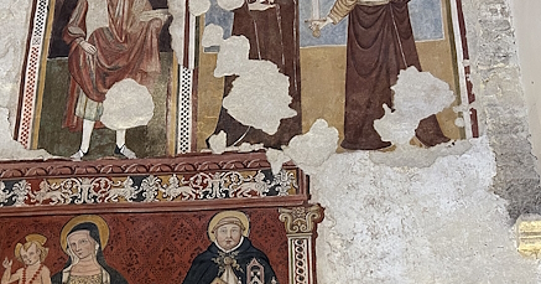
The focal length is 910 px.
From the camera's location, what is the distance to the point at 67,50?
4996 millimetres

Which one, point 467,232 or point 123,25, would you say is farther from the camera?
point 123,25

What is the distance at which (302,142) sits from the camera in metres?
4.56

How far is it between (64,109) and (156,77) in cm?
52

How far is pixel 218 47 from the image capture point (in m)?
4.93

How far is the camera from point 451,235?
429cm

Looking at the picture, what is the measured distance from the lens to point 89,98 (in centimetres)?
481

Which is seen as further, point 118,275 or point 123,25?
point 123,25

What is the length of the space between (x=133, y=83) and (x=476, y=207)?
1.88m

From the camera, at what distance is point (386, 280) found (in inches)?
165

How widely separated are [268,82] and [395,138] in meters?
0.73

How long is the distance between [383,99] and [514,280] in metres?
1.13

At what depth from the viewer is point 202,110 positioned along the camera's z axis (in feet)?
15.5

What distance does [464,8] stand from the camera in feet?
16.3

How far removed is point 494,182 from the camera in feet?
14.5

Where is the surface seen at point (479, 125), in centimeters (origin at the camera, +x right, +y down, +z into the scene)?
(104, -8, 457)

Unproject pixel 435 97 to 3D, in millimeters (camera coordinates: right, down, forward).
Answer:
(835, -226, 4673)

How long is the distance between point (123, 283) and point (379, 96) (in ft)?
5.28

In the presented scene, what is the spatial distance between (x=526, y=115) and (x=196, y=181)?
167cm

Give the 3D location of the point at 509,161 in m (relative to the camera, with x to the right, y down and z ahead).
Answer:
(1.15, 0.10, 4.46)
